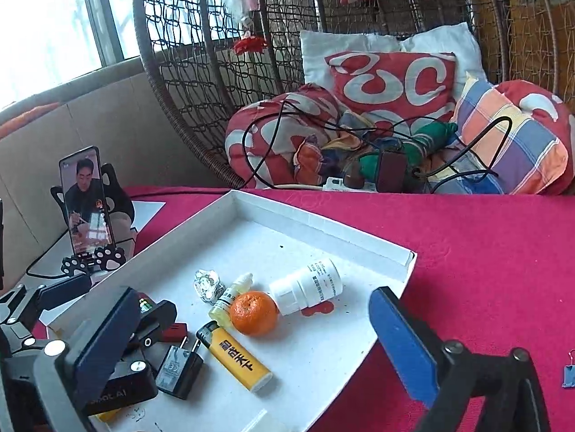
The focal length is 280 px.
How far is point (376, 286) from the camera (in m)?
0.240
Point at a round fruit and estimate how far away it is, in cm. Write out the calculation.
Pixel: (253, 312)
Edge pixels: (231, 321), (276, 306)
Apparent size = sqrt((276 - 231)^2 + (321 - 306)^2) = 47 px
Actual size: about 4.0 cm
Distance from the camera = focal length * actual size / apparent size = 280 * 4.0 / 47 = 23.8 cm
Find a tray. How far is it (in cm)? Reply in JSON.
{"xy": [243, 233], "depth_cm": 35.7}
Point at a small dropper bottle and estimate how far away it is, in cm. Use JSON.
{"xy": [220, 310], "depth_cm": 23.8}
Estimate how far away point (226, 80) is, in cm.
63.8
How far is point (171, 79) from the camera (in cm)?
50.1
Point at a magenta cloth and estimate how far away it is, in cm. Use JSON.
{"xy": [476, 241], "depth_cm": 23.8}
